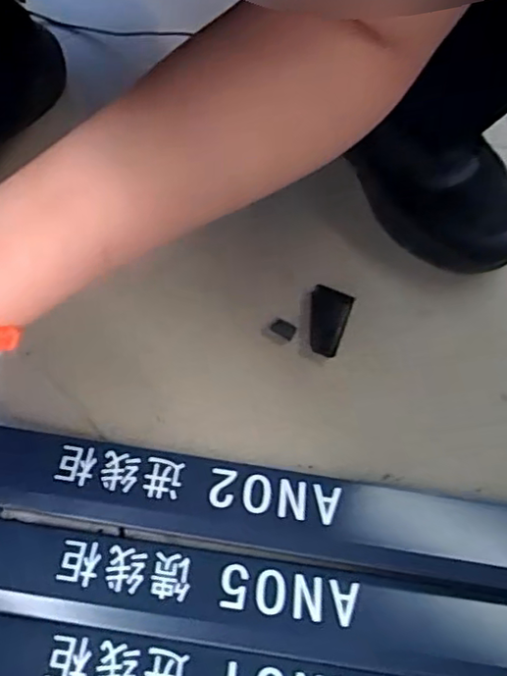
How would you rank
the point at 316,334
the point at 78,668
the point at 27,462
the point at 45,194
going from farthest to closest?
1. the point at 316,334
2. the point at 27,462
3. the point at 78,668
4. the point at 45,194

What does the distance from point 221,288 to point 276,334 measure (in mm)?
61

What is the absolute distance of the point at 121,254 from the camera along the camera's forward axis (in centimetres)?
28.8

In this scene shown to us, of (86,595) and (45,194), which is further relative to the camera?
(86,595)

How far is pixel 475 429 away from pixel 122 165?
0.366m

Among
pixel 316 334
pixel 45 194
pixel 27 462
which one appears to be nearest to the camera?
pixel 45 194

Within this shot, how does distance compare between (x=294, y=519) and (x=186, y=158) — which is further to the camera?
(x=294, y=519)

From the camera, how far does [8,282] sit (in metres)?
0.261

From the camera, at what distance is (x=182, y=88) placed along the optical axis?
28.1 cm

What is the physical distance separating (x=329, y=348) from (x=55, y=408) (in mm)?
226

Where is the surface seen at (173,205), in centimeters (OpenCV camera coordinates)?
(-3.9, -6.3, 29.0)

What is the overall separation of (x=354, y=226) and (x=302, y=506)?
248 millimetres

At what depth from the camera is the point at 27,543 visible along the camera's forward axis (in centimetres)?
42.0

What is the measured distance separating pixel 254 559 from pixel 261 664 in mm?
66

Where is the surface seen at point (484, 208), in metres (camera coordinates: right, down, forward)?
(0.194, -0.109, 0.526)

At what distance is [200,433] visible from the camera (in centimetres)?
47.2

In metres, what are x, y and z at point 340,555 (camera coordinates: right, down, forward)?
(0.060, 0.151, 0.427)

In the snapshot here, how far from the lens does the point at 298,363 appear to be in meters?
0.514

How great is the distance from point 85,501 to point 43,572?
5.4 centimetres

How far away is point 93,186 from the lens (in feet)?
0.920

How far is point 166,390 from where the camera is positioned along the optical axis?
1.638 feet

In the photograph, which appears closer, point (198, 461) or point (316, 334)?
point (198, 461)

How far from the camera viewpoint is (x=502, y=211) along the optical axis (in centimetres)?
51.2
